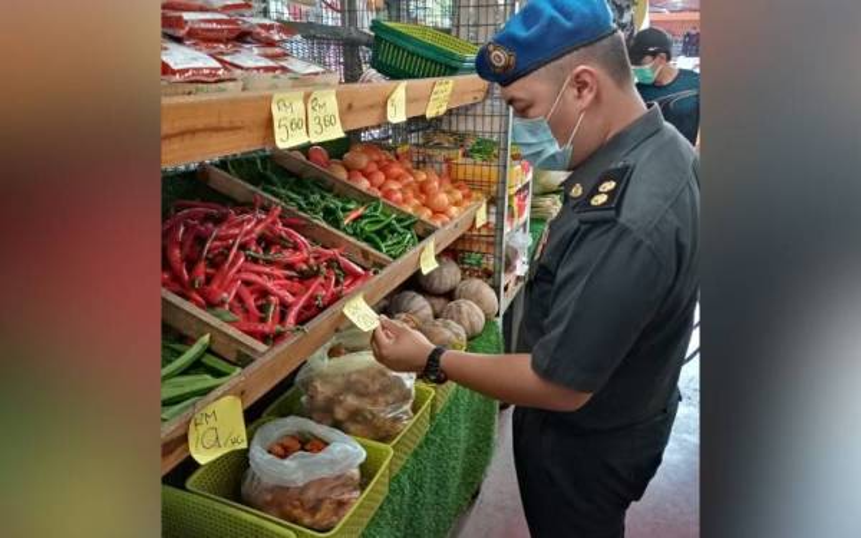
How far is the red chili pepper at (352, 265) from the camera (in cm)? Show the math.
Edges: (337, 257), (366, 276)
Physical size ≈ 10.8 cm
Size in pixels = √((366 - 337)² + (276 - 257)²) = 35 px
Focal length ≈ 720 px
Depth = focal length × physical size / size in pixels = 720 × 10.8 / 35 = 222.2 cm
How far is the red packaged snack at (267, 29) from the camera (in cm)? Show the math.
Edges: (241, 23), (293, 36)
Physical size ≈ 14.7 cm
Size in pixels = √((293 - 241)² + (36 - 23)²) = 54 px
Depth = focal length × physical size / size in pixels = 720 × 14.7 / 54 = 196.0 cm
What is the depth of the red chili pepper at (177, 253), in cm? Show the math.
Edges: (178, 223), (183, 283)
Physical size ≈ 16.5 cm
Size in pixels = √((183 - 178)² + (283 - 223)²) = 60 px
Depth = focal length × physical size / size in pixels = 720 × 16.5 / 60 = 198.0 cm
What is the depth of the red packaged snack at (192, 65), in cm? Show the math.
Edges: (161, 72), (232, 75)
Physical size ≈ 14.2 cm
Size in pixels = √((232 - 161)² + (75 - 72)²) = 71 px
Depth = focal length × physical size / size in pixels = 720 × 14.2 / 71 = 144.0 cm
